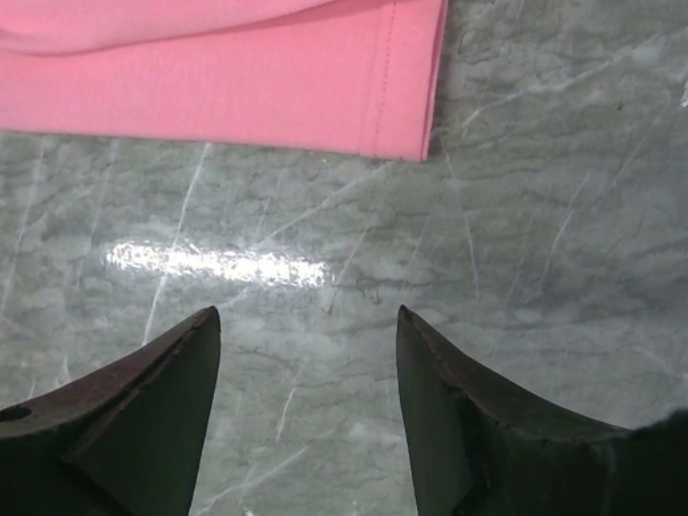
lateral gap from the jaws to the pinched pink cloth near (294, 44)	7 mm left.
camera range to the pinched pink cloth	200 mm.
